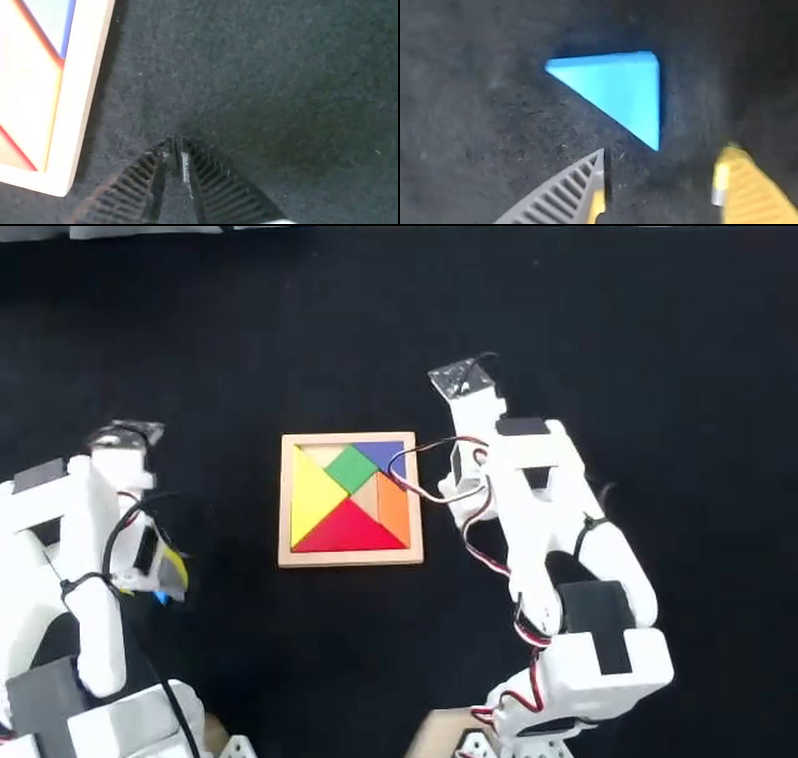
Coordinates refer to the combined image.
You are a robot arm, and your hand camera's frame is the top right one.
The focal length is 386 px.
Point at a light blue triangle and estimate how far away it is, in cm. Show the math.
Location: (617, 92)
Opposite edges: (600, 109), (642, 51)
Apparent span = √((642 − 600)² + (109 − 51)²) = 72 px
Actual span ≈ 2.3 cm
Distance = focal length × actual span / apparent span = 386 × 2.3 / 72 = 12.3 cm
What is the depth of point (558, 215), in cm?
9.7
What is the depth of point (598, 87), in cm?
12.0
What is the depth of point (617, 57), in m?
0.121
